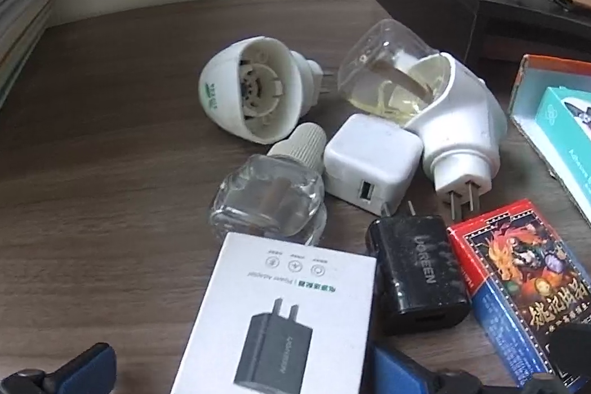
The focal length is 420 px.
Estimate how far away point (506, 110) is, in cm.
24.4
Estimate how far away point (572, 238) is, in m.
0.180
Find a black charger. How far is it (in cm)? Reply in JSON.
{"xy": [423, 293], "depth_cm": 14.7}
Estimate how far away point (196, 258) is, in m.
0.188
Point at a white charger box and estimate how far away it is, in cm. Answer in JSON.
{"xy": [270, 374], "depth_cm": 12.8}
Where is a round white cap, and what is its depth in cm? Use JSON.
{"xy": [304, 145], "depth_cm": 18.7}
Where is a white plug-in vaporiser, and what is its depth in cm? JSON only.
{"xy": [257, 87], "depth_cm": 21.2}
